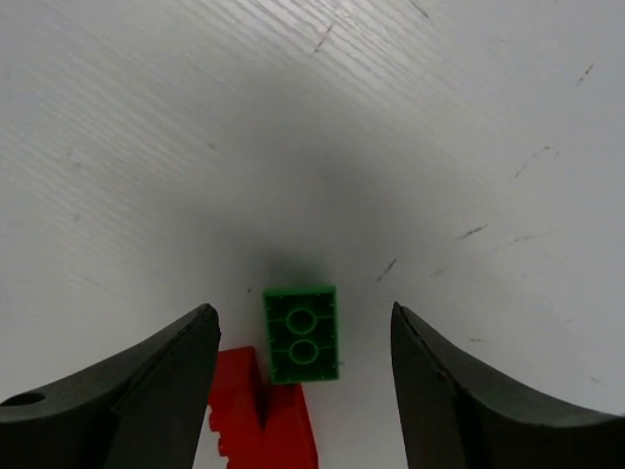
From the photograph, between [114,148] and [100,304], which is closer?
[114,148]

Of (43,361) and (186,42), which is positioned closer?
(186,42)

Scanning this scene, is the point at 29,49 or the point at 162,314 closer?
the point at 29,49

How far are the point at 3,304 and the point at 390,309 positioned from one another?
0.18m

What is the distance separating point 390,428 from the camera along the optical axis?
0.844 feet

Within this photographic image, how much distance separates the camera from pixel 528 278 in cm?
22.8

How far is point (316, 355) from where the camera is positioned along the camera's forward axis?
210 millimetres

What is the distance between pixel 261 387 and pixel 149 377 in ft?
0.49

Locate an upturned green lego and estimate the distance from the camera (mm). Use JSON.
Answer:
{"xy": [301, 333], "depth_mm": 207}

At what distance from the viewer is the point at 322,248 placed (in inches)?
8.60

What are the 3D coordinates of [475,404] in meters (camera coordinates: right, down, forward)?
(0.026, 0.027, 0.072)

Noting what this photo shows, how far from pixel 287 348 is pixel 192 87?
0.12 m

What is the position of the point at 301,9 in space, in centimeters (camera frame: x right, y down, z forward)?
(-0.4, -8.6, 18.4)

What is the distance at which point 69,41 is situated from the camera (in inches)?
7.29

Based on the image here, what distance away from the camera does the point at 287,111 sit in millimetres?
197

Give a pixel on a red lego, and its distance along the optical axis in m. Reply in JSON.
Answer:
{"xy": [261, 439], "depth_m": 0.215}

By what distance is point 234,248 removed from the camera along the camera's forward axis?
0.711 ft

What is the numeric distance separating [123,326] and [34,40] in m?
0.13

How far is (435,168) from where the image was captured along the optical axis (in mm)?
207
